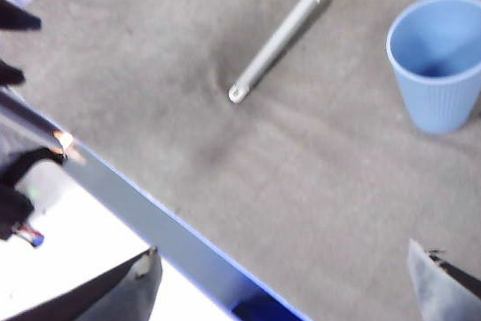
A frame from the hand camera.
lateral correction for the blue ribbed plastic cup: right
the blue ribbed plastic cup depth (from camera): 14.0 inches
